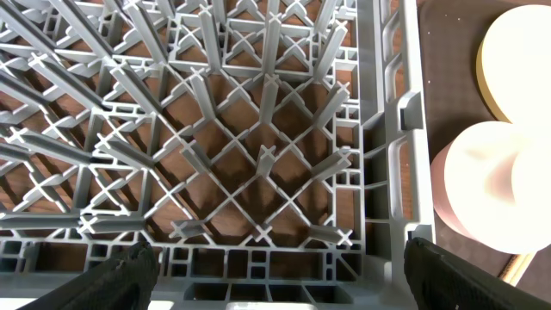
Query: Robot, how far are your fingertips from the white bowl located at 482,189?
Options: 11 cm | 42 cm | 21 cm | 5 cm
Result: 21 cm
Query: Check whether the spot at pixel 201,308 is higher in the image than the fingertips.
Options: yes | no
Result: no
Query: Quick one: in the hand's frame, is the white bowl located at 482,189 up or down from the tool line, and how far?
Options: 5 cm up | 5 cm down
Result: 5 cm down
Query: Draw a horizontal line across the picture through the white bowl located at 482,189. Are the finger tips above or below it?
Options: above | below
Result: below
